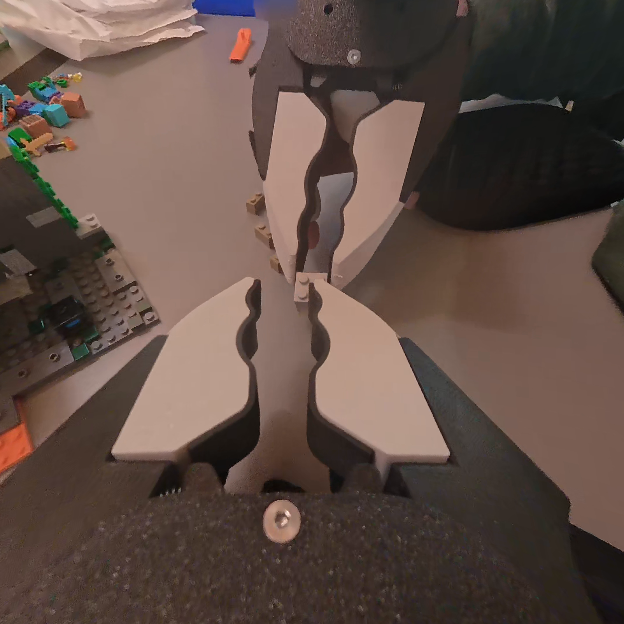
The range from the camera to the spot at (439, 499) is 59 mm.
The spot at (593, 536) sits 138 mm from the camera.
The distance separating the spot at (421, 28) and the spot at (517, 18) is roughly 132 mm.
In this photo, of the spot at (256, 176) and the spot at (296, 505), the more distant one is the spot at (256, 176).
